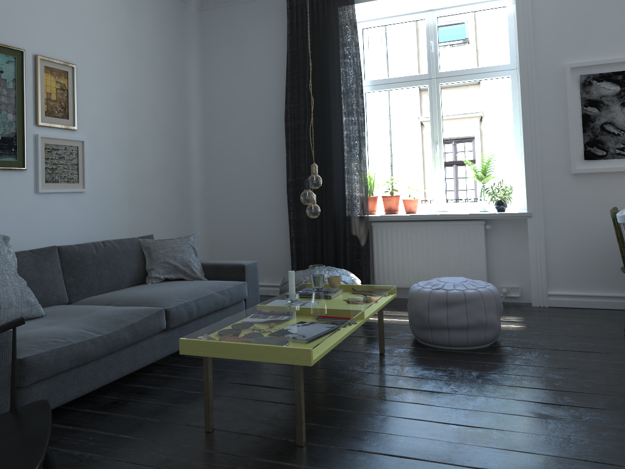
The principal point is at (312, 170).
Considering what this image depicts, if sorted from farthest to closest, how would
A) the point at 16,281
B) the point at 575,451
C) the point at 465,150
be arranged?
1. the point at 465,150
2. the point at 16,281
3. the point at 575,451

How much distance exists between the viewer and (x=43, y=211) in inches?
148

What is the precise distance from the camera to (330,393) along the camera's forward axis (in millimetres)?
2652

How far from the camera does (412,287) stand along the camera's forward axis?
359cm

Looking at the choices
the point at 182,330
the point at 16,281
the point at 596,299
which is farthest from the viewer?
the point at 596,299

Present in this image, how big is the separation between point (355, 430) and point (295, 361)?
0.46 metres

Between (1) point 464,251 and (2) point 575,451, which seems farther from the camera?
(1) point 464,251

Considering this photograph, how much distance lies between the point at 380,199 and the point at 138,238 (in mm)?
2421

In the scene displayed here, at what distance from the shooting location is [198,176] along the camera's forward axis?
18.1 ft

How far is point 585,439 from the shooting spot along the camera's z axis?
6.83ft

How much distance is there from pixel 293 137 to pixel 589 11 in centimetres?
272

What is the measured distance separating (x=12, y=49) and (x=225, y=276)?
7.03 feet

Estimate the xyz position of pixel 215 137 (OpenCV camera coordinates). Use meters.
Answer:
(-1.02, -0.35, 5.62)

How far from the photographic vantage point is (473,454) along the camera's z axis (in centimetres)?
199

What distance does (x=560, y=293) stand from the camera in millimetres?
4334

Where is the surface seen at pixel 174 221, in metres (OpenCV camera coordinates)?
(-1.31, 0.49, 5.12)

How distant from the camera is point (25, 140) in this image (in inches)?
142

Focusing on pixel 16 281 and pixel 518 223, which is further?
pixel 518 223

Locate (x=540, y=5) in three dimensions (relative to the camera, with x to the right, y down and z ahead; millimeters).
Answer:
(1896, -1374, 4471)

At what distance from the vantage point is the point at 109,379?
2.68 meters

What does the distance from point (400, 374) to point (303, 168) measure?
8.19ft

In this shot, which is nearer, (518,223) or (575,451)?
(575,451)

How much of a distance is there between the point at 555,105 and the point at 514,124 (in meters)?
0.58
